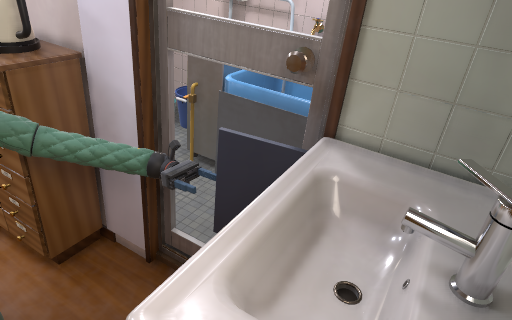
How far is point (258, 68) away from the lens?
0.966 metres

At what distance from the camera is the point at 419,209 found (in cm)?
66.2

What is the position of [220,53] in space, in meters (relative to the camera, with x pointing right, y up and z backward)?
(-0.100, 0.301, -1.009)

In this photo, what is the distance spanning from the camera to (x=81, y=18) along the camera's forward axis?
114.0 centimetres

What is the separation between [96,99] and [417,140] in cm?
104.9

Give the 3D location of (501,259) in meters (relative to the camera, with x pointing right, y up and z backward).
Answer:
(0.290, -0.118, -0.422)

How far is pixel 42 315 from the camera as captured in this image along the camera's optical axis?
124.2cm

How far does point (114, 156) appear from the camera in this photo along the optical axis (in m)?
1.047

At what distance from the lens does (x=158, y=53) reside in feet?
3.692

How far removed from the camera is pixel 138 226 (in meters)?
1.431

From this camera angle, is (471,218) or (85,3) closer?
(471,218)

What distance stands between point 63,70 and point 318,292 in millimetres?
1079

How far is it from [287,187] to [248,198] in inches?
12.45

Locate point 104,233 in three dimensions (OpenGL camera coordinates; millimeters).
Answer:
(-675, -328, -1591)

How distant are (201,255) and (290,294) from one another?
177 mm

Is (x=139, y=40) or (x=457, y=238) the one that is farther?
(x=139, y=40)

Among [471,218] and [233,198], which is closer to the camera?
[471,218]

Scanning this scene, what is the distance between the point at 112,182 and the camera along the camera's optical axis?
55.37 inches

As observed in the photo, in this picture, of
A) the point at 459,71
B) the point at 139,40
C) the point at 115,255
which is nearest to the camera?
the point at 459,71

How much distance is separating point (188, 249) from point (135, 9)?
2.954 feet

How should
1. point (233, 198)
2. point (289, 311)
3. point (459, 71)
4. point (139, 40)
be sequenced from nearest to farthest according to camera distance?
point (289, 311) < point (459, 71) < point (233, 198) < point (139, 40)

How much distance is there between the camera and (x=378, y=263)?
0.644 meters

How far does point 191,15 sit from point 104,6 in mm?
282
